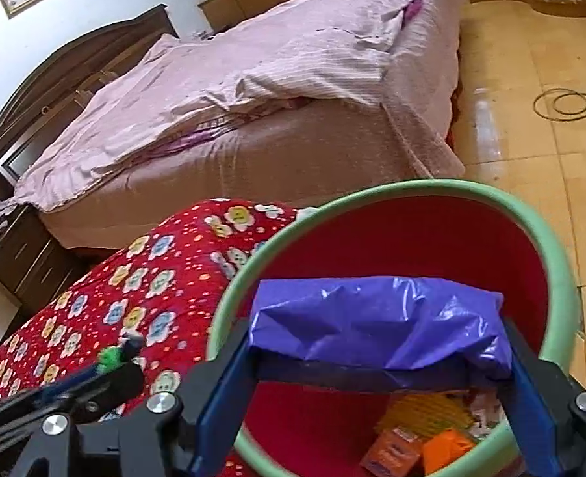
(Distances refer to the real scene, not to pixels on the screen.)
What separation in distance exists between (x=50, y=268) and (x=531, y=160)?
219.5 centimetres

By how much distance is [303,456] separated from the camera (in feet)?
0.896

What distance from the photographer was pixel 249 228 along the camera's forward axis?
52.1 cm

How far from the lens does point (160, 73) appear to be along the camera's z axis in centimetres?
224.8

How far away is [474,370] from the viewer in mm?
89

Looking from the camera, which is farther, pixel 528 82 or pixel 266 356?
pixel 528 82

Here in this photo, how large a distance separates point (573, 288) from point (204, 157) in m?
0.980

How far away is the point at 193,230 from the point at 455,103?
1.325 m

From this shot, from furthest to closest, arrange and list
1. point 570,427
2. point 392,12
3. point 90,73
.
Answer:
point 90,73 > point 392,12 > point 570,427

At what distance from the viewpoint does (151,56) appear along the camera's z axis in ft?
8.399

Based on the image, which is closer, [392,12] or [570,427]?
[570,427]

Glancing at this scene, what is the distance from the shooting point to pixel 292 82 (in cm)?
80.8

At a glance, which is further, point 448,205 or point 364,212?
point 364,212

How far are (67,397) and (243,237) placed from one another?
36.2cm

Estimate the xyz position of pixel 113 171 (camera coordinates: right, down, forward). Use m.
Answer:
(-0.655, -0.227, 1.320)

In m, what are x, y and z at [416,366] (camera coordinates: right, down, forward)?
(0.030, 0.032, 0.093)

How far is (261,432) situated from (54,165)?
2.107 meters

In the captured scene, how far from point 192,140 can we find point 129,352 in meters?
0.964

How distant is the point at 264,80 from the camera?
2.794 feet

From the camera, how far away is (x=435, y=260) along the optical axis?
12.73 inches

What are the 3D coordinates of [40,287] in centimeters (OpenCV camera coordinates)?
(-133.4, 26.2, 177.1)

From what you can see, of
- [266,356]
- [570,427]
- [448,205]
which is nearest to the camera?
[570,427]

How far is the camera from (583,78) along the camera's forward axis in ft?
3.872
